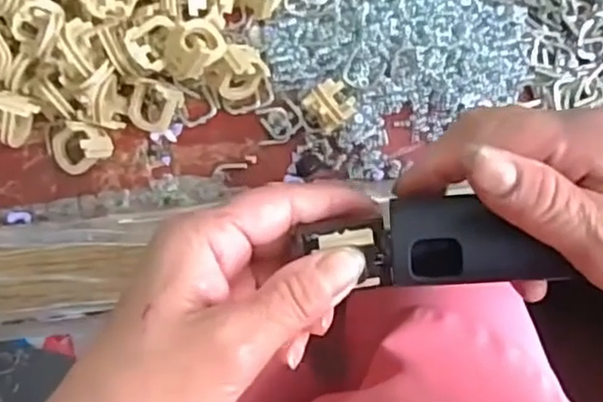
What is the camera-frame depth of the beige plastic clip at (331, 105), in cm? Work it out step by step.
Edges: (347, 86), (310, 124)
Actual span parallel to the image plane ~ 2.5 cm
Apparent span = sqrt((347 - 310)**2 + (124 - 86)**2) = 53 px
Focal length ~ 680 px
Depth = focal length * actual span / apparent span = 680 * 2.5 / 53 = 32.1 cm
